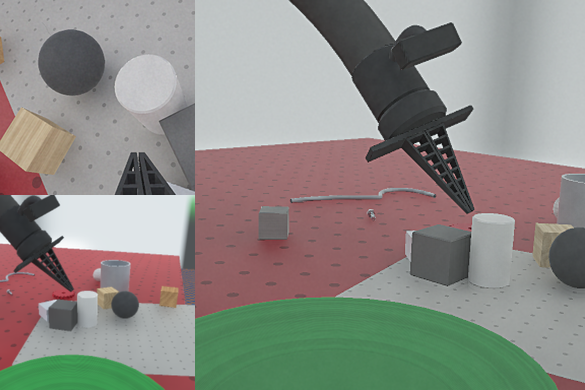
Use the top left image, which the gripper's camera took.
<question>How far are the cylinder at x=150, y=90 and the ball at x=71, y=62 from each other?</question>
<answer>0.073 meters</answer>
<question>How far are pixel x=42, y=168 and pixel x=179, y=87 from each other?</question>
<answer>0.127 meters</answer>
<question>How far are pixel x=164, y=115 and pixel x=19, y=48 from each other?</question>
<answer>0.206 meters</answer>
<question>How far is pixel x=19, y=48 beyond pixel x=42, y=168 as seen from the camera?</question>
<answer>0.089 meters</answer>
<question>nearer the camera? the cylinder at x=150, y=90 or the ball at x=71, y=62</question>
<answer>The cylinder</answer>
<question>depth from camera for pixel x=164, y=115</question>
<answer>0.159 meters</answer>
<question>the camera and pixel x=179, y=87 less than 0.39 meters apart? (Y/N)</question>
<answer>Y</answer>
